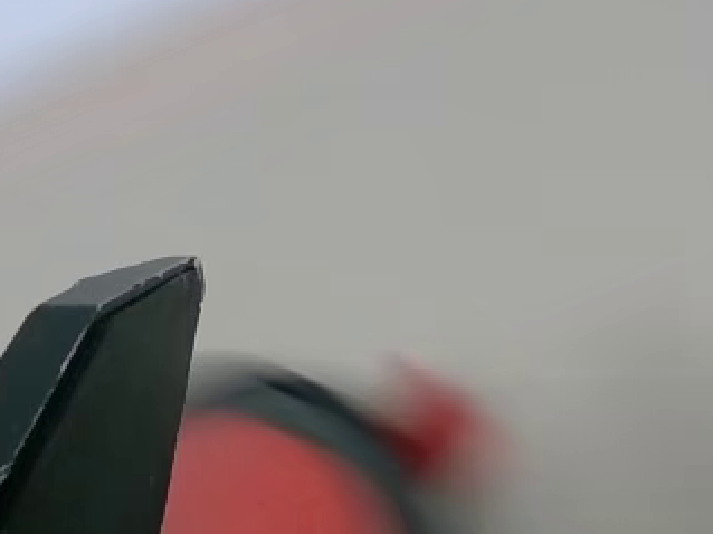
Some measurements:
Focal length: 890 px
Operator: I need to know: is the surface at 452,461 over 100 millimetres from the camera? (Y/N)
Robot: Y
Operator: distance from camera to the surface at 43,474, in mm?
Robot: 66 millimetres
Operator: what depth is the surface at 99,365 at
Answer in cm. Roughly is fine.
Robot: 7 centimetres
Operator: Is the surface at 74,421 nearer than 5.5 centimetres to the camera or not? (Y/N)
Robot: N
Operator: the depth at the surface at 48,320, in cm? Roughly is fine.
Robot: 8 centimetres
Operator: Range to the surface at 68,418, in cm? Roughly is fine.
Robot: 7 centimetres
